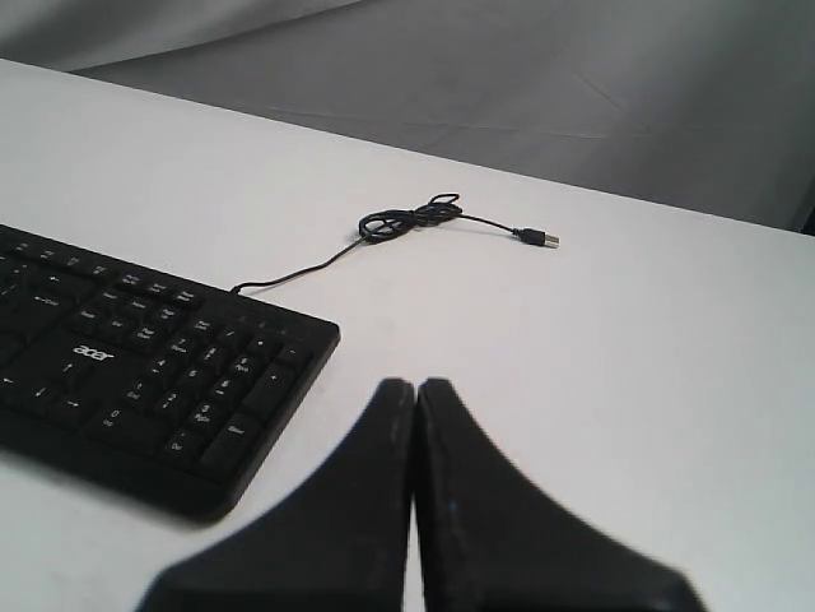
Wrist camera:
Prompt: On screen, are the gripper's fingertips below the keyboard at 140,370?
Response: Yes.

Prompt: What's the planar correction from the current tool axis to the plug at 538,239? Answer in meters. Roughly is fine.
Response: It's 0.11 meters right and 0.08 meters down in the gripper's frame.

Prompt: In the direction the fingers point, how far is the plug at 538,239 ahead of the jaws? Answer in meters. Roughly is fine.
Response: 0.41 meters or so.

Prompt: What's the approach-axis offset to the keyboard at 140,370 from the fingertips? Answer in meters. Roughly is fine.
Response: Something like 0.19 meters.

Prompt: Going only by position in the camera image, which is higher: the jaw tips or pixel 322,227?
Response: Pixel 322,227 is higher in the camera image.

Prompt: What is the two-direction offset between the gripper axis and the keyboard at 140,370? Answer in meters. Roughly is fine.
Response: Shift 0.14 meters left and 0.08 meters down.

